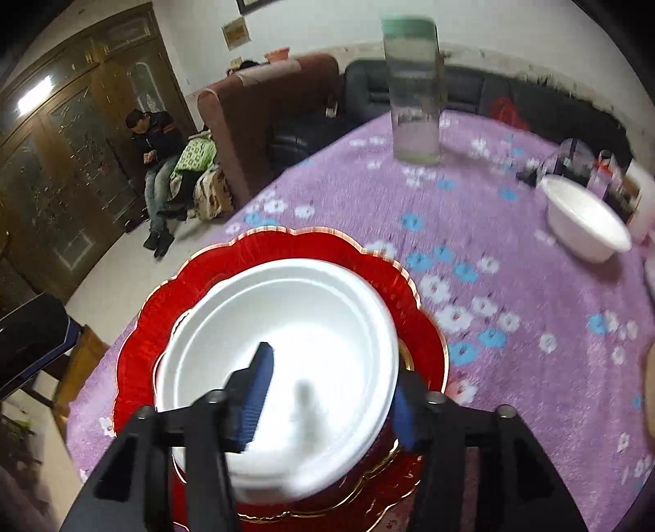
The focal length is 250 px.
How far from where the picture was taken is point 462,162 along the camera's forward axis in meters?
0.29

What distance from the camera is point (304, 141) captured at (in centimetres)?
105.1

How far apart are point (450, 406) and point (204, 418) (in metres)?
0.08

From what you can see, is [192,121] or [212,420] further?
[192,121]

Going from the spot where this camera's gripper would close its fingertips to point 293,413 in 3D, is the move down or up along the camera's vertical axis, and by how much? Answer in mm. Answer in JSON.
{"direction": "down", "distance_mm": 29}

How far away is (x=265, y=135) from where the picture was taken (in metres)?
1.11

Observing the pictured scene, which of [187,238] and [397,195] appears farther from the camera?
[187,238]

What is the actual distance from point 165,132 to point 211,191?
3.203 feet

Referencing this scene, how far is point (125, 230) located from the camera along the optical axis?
2.05 metres

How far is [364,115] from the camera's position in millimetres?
1181

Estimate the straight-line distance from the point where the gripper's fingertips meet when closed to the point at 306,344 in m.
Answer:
0.01

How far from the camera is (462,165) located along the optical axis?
0.28 meters

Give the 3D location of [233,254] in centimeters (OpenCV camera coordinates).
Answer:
(-6.7, -2.1, 17.8)

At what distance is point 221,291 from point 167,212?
1730mm

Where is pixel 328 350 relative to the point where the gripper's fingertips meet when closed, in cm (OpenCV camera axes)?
(0.1, -0.2, -0.4)

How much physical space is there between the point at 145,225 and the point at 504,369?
2.81 m

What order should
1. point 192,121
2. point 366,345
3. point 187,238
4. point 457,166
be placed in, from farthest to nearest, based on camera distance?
1. point 192,121
2. point 187,238
3. point 457,166
4. point 366,345

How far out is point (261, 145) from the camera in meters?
1.13

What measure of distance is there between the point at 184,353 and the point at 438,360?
0.440ft

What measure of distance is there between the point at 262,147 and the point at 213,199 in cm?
49.6

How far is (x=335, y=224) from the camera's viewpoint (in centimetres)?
23.7

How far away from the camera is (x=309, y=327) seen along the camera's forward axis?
134 mm

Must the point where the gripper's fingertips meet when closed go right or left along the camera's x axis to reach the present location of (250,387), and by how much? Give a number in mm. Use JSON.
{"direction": "left", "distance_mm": 27}

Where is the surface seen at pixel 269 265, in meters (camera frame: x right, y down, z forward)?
(-0.031, -0.010, 0.141)

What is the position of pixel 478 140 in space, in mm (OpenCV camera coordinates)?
(272, -250, 327)

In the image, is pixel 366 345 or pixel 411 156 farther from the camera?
pixel 411 156

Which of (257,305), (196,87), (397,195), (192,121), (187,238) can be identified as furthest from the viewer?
(192,121)
